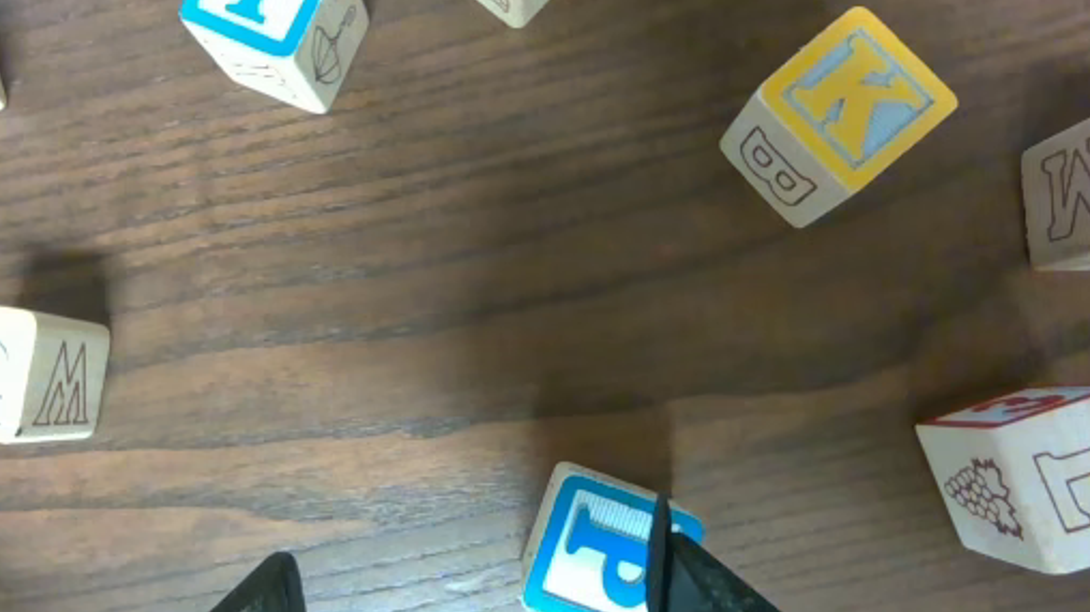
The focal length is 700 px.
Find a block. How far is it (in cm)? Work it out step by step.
Location: (848, 106)
Edge pixels: (785, 63), (881, 173)
Size in the image = sqrt((881 - 785)^2 + (173 - 63)^2) = 146 px
True size: about 3.0 cm
Distance from the camera = focal length * true size / size in the image = 700 * 3.0 / 146 = 14.4 cm
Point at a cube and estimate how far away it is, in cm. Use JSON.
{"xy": [591, 531], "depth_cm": 14.0}
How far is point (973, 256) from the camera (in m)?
0.17
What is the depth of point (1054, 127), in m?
0.17
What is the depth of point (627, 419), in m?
0.17
